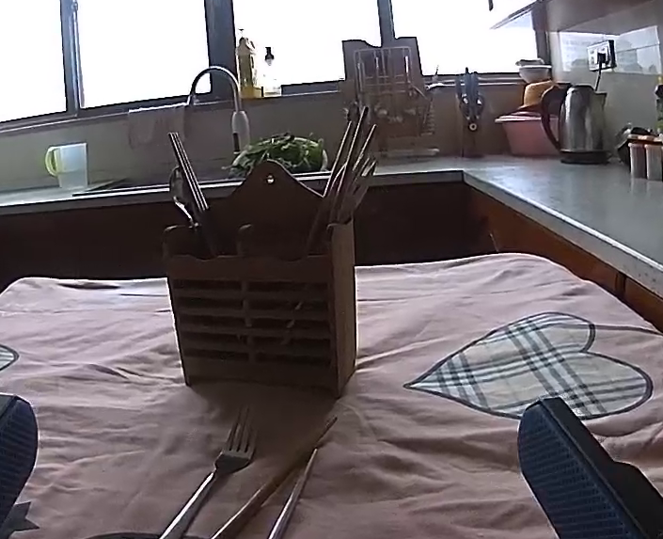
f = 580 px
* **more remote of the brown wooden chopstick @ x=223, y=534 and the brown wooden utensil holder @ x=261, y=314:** brown wooden utensil holder
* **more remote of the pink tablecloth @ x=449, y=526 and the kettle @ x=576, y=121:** kettle
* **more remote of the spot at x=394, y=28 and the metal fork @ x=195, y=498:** spot at x=394, y=28
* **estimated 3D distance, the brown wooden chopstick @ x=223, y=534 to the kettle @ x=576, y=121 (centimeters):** 154.7
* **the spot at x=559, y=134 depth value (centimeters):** 158.5
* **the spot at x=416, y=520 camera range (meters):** 0.296
